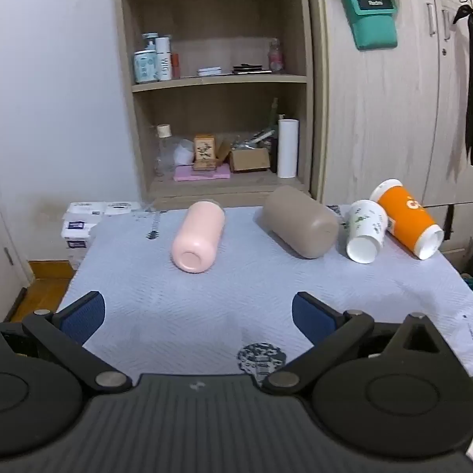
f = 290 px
Prompt: If the image is given a quarter turn clockwise, would the paper roll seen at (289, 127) end up above or below the pink bottle seen at (194, 246)?
Response: Below.

Prompt: Starting at the pink bottle seen at (194, 246) in the picture, which horizontal direction leads toward the paper roll, left or right?
Response: Right.

Prompt: Suppose the lens is sharp at the distance of the paper roll. Is the pink bottle seen at (194, 246) blurry from being in front of the focus or behind the focus?
Response: In front of the focus.

